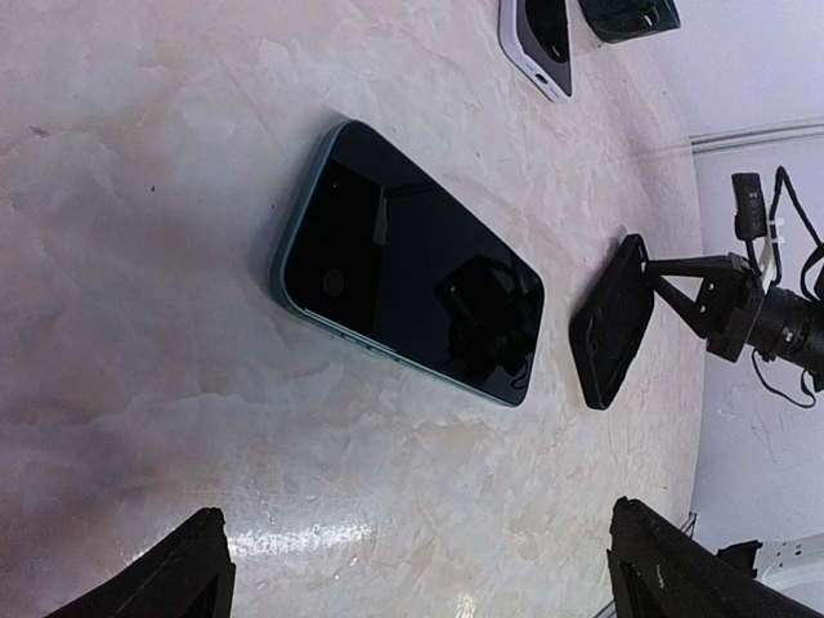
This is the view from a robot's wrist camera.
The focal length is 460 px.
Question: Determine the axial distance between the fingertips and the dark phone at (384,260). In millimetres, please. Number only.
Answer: 86

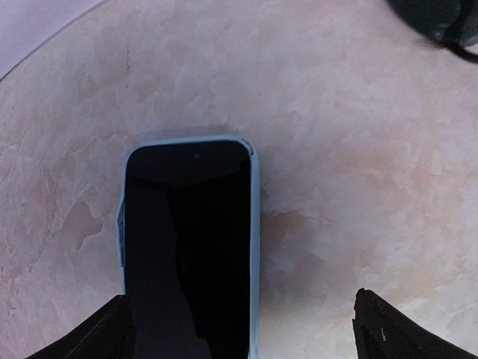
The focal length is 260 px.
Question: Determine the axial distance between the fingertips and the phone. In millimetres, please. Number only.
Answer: 44

